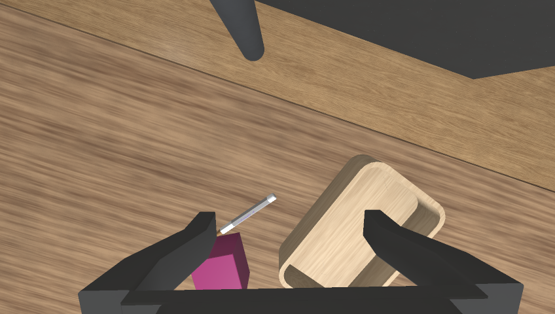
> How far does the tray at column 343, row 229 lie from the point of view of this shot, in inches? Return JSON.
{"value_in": 12.8}
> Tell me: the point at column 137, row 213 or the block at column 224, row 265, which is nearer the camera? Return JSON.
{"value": "block at column 224, row 265"}
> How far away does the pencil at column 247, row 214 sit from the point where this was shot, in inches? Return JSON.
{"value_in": 12.4}
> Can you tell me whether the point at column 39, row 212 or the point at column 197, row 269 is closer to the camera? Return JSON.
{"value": "point at column 197, row 269"}
